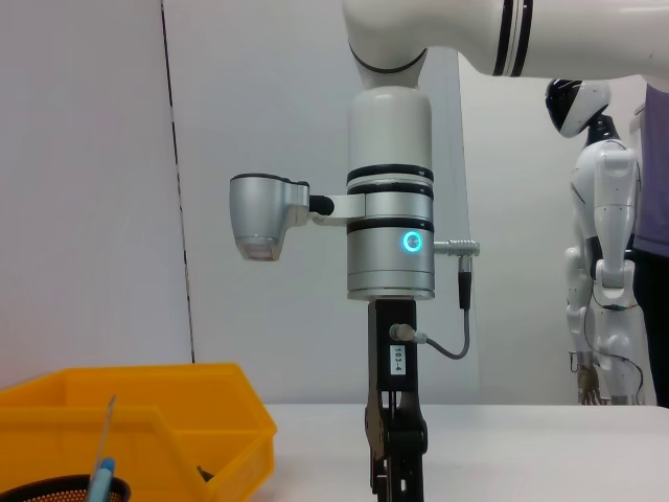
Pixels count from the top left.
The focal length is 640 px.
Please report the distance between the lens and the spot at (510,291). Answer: Approximately 247.4 centimeters.
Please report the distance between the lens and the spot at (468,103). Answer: Approximately 246.2 centimeters.
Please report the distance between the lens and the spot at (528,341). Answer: Approximately 246.8 centimeters.
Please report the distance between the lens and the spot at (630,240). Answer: Approximately 177.2 centimeters.
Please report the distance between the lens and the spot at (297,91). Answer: Approximately 85.0 centimeters.
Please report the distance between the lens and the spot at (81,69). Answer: Approximately 69.7 centimeters.
